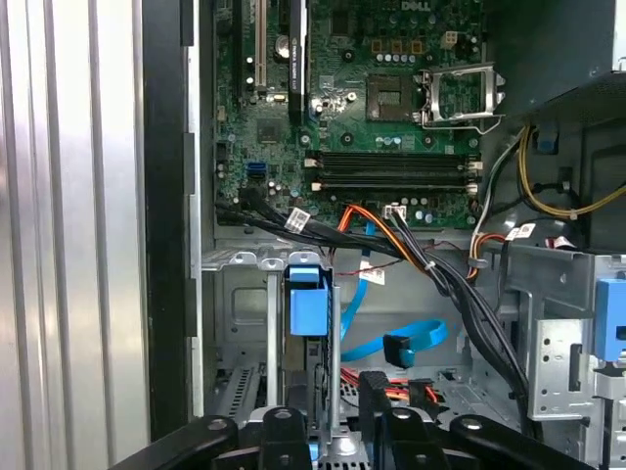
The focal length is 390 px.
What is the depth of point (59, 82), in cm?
36.1
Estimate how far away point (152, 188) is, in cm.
19.6
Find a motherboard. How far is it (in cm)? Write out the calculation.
Location: (325, 88)
Edges: (216, 111), (469, 114)
Apparent size = sqrt((469 - 216)**2 + (114 - 111)**2) = 253 px
True size ~ 22.3 cm
Depth = focal length * true size / apparent size = 390 * 22.3 / 253 = 34.4 cm
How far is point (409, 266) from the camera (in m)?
0.383
